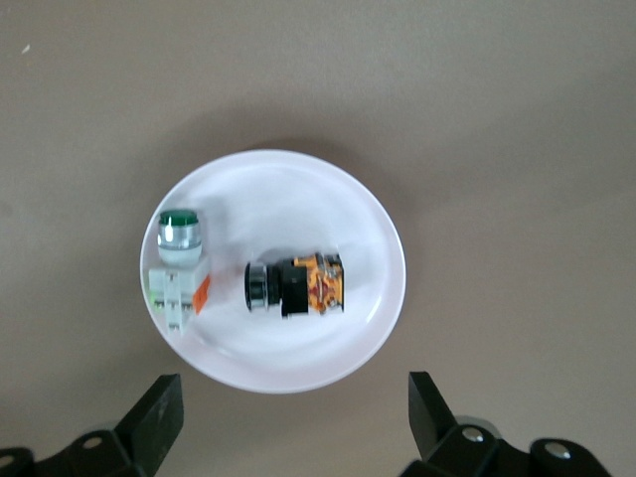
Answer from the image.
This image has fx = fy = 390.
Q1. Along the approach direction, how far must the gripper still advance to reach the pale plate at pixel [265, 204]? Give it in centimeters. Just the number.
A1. 11.6

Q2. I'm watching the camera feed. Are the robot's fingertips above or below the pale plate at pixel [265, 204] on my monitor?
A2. below

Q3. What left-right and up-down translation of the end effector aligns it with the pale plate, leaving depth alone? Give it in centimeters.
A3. 2.6 to the left / 7.2 up

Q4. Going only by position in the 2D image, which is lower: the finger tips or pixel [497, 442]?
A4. pixel [497, 442]

